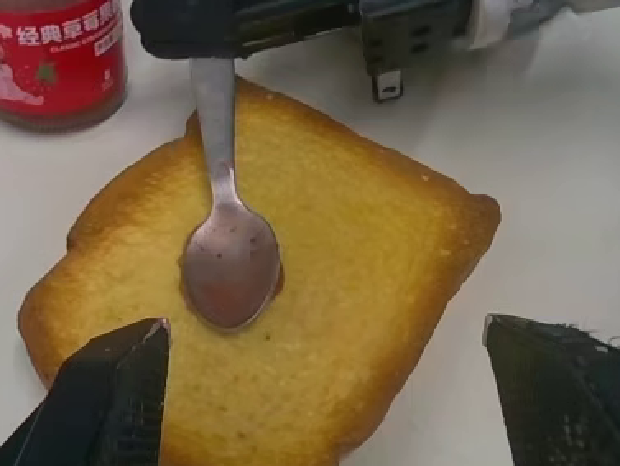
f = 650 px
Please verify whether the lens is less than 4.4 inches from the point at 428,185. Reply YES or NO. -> NO
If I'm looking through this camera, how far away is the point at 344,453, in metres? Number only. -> 0.17
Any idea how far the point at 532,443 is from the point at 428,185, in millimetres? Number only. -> 141
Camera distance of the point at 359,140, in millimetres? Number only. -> 229
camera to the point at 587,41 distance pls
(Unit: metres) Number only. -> 0.33
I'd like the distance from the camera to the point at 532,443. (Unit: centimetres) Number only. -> 9
